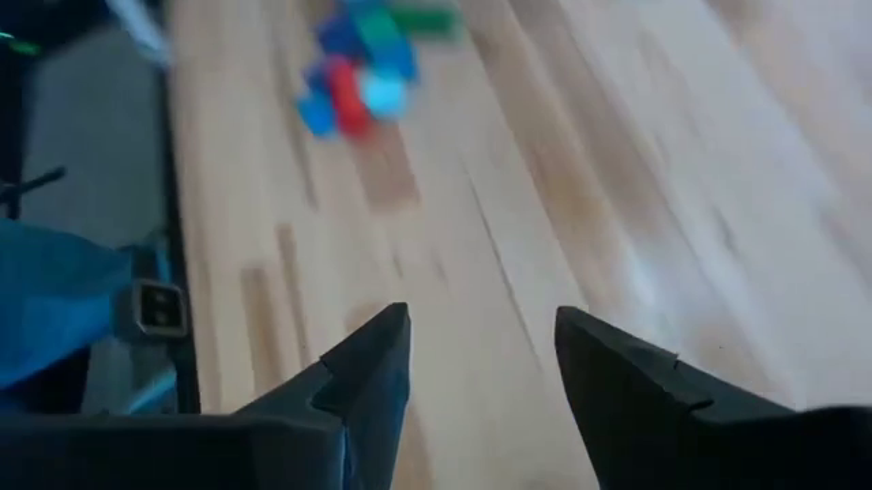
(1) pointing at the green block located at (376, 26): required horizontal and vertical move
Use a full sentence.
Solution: Centering the claw on the green block located at (376, 26) means moving it 6.9 cm to the left and 10.3 cm up.
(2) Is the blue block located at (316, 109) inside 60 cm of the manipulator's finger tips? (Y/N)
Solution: Y
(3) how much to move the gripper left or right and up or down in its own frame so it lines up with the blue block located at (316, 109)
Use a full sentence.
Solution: The in-plane displacement from the gripper axis to the blue block located at (316, 109) amounts to 12.3 cm to the left and 3.3 cm up.
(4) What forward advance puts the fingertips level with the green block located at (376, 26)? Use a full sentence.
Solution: The approach depth from the fingertips to the green block located at (376, 26) is about 33.7 cm.
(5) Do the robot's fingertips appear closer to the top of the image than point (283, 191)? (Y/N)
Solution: N.
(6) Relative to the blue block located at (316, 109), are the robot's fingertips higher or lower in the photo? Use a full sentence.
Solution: The robot's fingertips are lower in the photo.
